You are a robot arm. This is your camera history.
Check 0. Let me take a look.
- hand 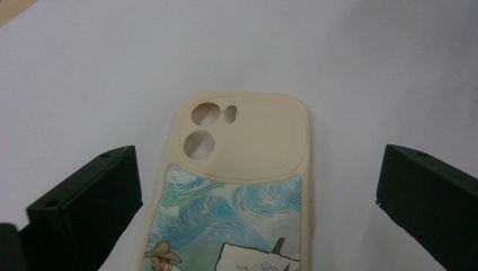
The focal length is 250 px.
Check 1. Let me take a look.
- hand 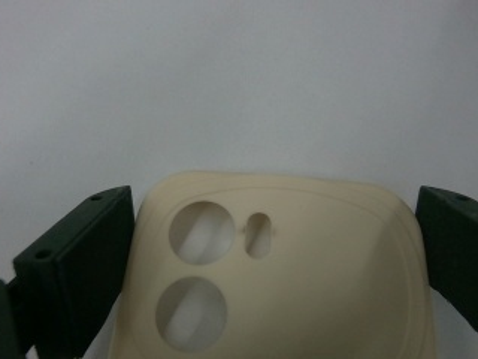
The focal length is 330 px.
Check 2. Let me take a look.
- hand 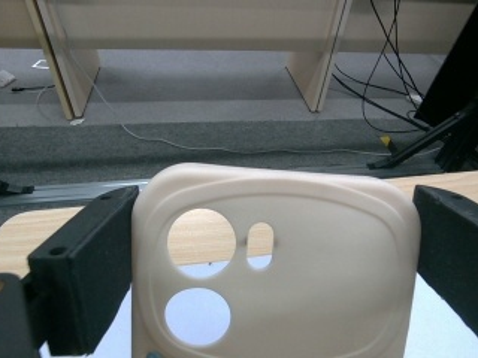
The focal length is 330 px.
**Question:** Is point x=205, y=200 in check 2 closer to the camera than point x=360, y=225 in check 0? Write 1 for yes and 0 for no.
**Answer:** 1

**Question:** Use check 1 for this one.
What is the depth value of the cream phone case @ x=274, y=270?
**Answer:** 3.2 inches

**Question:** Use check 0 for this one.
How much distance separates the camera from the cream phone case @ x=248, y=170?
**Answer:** 5.3 inches

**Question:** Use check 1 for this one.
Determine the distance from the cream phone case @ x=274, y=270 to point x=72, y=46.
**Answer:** 4.7 inches

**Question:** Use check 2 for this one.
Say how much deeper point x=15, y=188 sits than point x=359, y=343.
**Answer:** 41.8 inches

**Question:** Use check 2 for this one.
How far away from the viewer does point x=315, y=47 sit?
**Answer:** 58.0 inches

